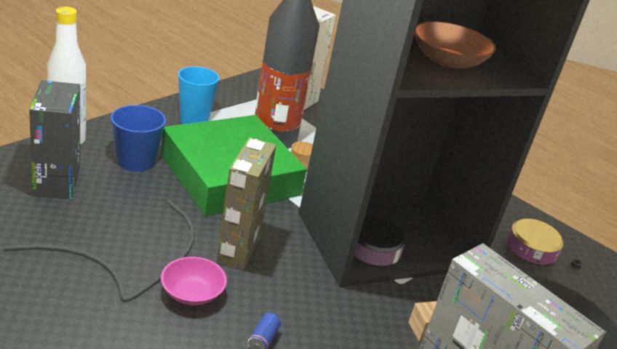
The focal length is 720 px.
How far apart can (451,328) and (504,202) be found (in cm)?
29.5

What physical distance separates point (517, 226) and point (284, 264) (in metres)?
0.41

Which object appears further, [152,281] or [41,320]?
[152,281]

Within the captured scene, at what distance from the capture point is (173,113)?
136.6 centimetres

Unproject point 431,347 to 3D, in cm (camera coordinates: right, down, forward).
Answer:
(14.7, 20.6, 85.8)

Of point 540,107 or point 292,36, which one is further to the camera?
point 292,36

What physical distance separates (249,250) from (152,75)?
196.3 centimetres

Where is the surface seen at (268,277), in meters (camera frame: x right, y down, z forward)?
(-0.058, 0.147, 1.029)

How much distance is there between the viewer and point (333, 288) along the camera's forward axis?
1034 millimetres

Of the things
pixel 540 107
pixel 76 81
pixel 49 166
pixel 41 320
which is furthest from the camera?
pixel 76 81

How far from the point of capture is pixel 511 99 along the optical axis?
1.03 m

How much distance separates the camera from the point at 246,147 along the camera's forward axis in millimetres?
994

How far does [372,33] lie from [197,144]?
40.8 centimetres

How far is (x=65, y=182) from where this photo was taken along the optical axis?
1.08 meters

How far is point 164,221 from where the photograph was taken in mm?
1093

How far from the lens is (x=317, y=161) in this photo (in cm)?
108.5

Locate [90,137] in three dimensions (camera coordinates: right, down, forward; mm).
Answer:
(-379, -64, 1249)

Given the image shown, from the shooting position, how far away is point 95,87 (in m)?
2.69

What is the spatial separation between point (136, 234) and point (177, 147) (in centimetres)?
17.8

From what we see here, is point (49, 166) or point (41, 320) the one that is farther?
point (49, 166)

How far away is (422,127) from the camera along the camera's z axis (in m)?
1.16

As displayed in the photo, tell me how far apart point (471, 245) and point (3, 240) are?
696mm

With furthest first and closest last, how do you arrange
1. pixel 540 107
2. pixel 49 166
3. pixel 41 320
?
pixel 49 166
pixel 540 107
pixel 41 320
